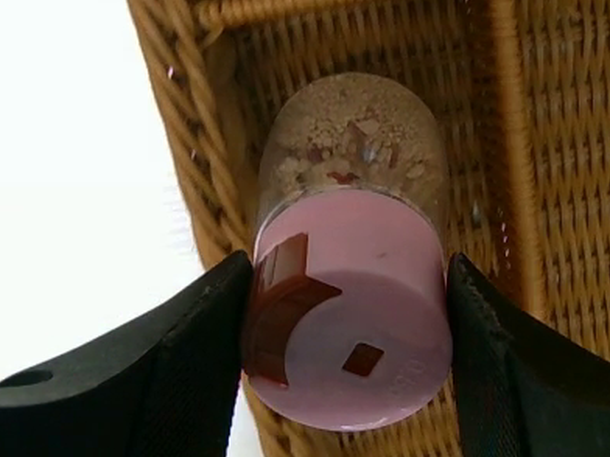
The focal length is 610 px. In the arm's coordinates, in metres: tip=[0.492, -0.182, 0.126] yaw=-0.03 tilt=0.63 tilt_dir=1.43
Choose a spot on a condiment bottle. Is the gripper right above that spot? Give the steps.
Condiment bottle: at (346, 342)
Going straight down, the gripper lands at: (347, 260)
Offset right in the picture ≈ -0.001 m
Offset up in the picture ≈ -0.008 m
Picture right, in the arm's axes = (cos(yaw), sin(yaw)) = (cos(-0.03), sin(-0.03)) = (1.000, -0.030)
Picture up, in the arm's axes = (-sin(yaw), cos(yaw)) = (0.030, 1.000)
Move = offset right × picture right + offset up × picture up = -0.001 × (1.000, -0.030) + (-0.008) × (0.030, 1.000) = (-0.001, -0.008) m
Target = tip + move = (0.492, -0.182) + (-0.001, -0.008) = (0.491, -0.190) m
Length of the move = √((-0.001)² + (-0.008)²) = 0.008 m
Lined up (within 0.02 m)? 0.008 < 0.02, so yes
